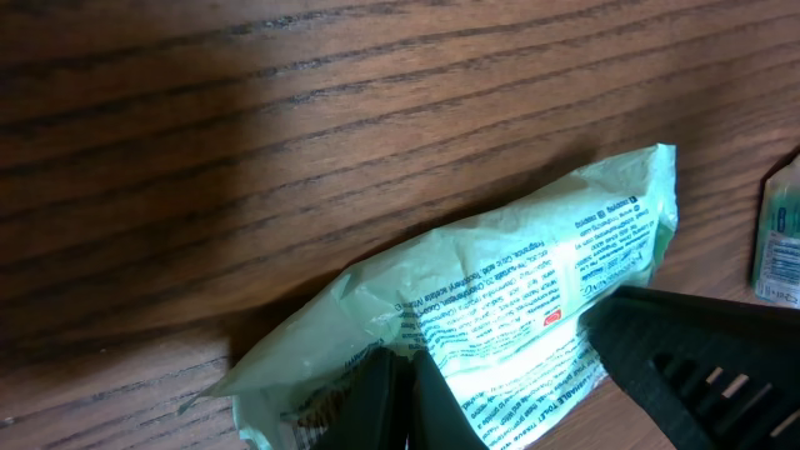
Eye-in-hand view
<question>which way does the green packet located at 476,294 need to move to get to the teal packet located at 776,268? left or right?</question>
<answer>right</answer>
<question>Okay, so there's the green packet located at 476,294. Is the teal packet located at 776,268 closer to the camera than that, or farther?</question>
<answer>farther</answer>
